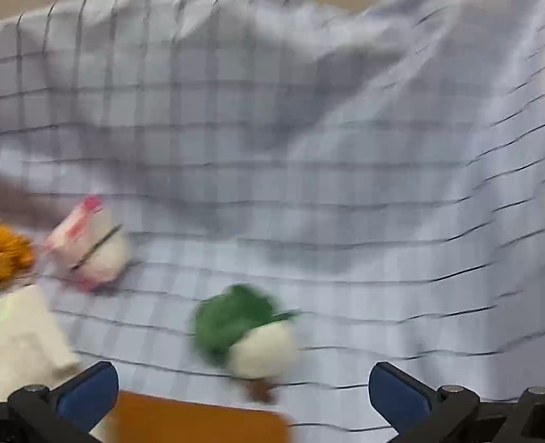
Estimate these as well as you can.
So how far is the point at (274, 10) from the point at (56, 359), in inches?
13.3 inches

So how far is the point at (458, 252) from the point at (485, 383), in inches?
4.8 inches

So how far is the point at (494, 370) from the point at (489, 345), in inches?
0.8 inches

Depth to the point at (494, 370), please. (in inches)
9.3 inches

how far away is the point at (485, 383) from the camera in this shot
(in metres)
0.241 metres

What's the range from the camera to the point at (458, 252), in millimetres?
325 millimetres

